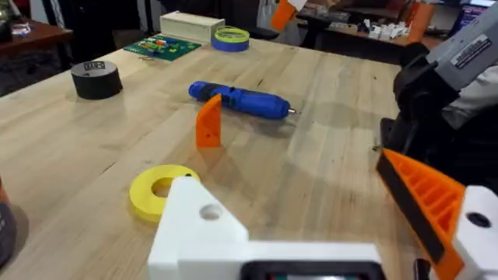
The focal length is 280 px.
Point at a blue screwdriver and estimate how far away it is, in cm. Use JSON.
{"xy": [261, 104], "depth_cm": 52.9}
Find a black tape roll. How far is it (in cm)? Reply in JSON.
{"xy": [96, 74], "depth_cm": 55.4}
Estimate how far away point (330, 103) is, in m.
0.630
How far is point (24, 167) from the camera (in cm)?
39.6
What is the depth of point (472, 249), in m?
0.123
